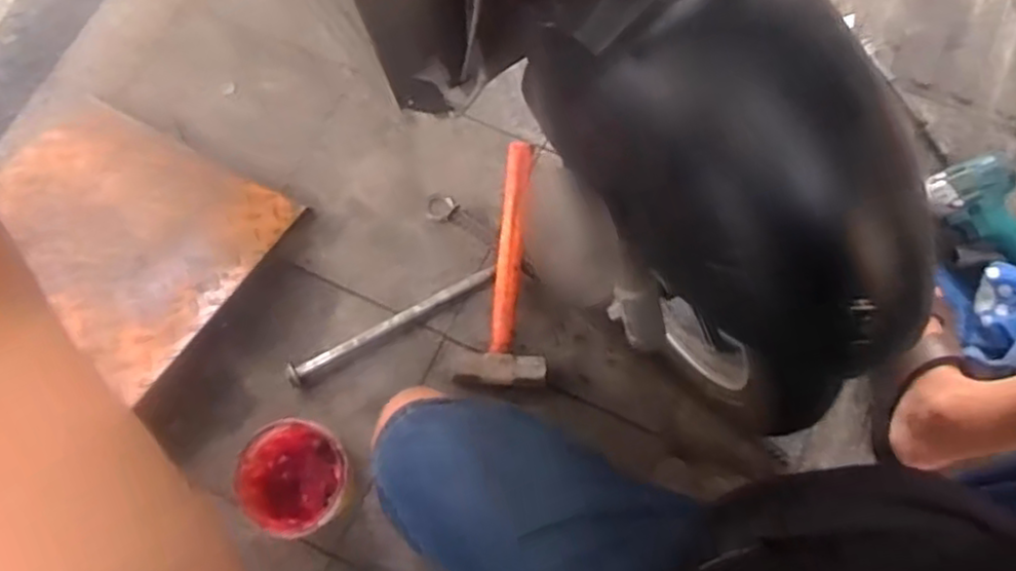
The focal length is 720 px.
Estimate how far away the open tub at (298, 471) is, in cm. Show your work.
Opposite edges: (291, 418), (291, 539)
Physical size across the line of sight ≈ 14.2 cm
Size in the image = 539 − 418 = 121 px
Distance = focal length × physical size / size in the image = 720 × 14.2 / 121 = 84.5 cm
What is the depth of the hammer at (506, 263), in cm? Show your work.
Opposite edges: (511, 142), (511, 387)
Physical size across the line of sight ≈ 31.9 cm
Size in the image = 387 − 142 = 245 px
Distance = focal length × physical size / size in the image = 720 × 31.9 / 245 = 93.7 cm
